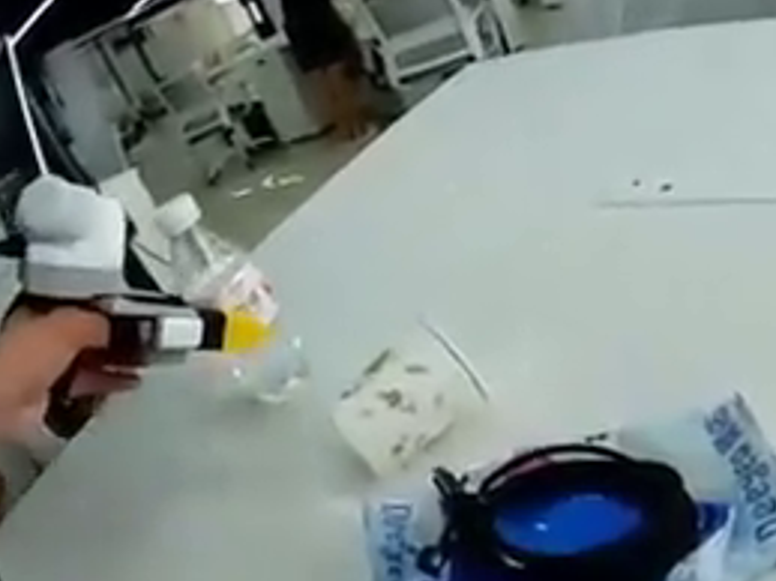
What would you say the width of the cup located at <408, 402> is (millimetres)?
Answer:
Approximately 82 mm
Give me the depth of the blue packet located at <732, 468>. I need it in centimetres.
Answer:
Approximately 27.7 cm
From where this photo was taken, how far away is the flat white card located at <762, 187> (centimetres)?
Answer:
Approximately 47.5 cm
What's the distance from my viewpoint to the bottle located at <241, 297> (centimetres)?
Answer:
Approximately 45.0 cm
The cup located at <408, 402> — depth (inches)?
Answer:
Approximately 14.3 in
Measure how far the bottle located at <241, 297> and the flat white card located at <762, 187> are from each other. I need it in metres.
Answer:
Approximately 0.436 m
